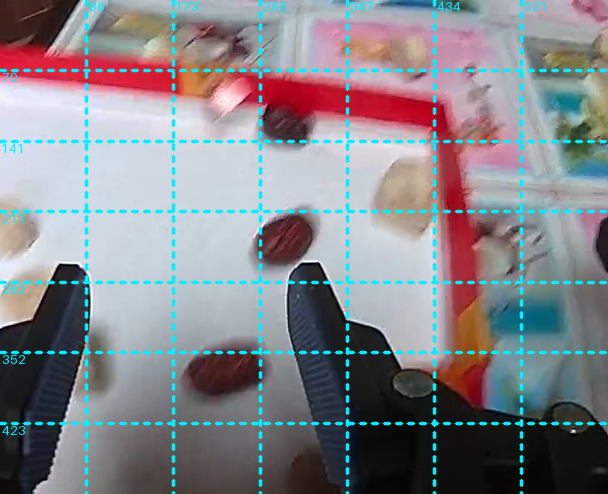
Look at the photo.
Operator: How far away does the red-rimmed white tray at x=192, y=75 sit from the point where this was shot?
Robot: I'd say 25.8 centimeters.
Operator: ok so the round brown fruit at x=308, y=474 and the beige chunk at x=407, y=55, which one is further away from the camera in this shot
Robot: The beige chunk is the farther one.
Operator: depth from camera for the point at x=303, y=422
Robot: It's roughly 19.1 centimeters from the lens.
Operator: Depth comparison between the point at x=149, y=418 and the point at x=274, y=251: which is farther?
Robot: The point at x=274, y=251, it's more distant.
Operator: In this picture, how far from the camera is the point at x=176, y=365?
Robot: Somewhere near 19.7 centimeters.
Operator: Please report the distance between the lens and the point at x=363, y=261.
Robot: 23.5 centimeters.
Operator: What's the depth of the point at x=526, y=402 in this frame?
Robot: That's 20.5 centimeters.
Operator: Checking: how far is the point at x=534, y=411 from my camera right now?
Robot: About 20.2 centimeters.
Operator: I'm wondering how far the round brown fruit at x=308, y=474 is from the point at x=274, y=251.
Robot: Looks like 8.8 centimeters.
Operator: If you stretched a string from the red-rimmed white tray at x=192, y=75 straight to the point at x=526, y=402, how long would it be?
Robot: About 21.5 centimeters.
